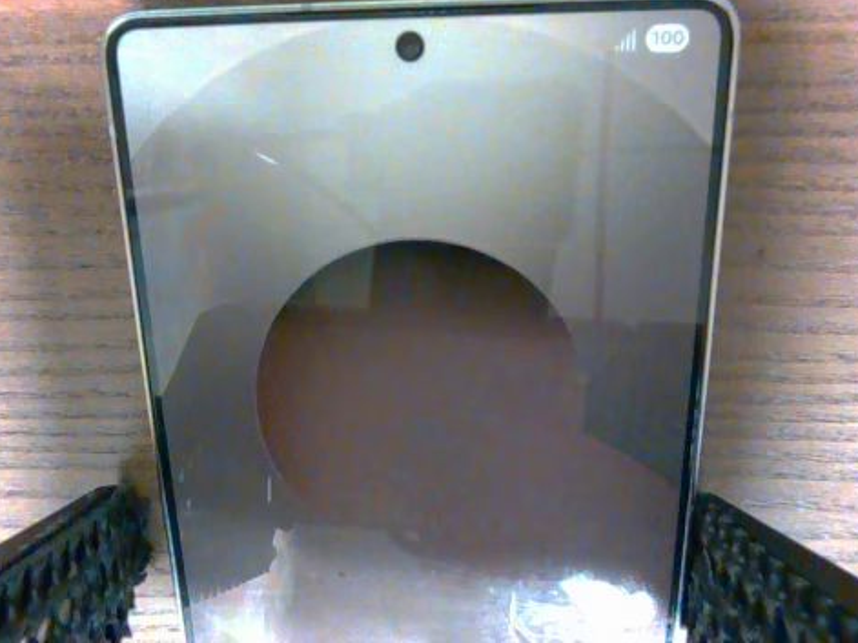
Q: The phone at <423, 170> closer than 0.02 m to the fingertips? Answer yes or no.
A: No
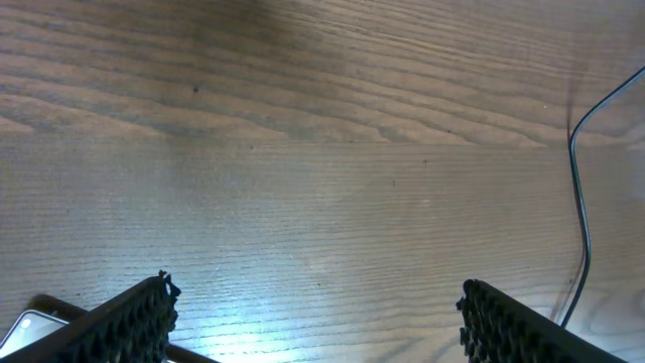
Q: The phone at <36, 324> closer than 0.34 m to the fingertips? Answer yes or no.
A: Yes
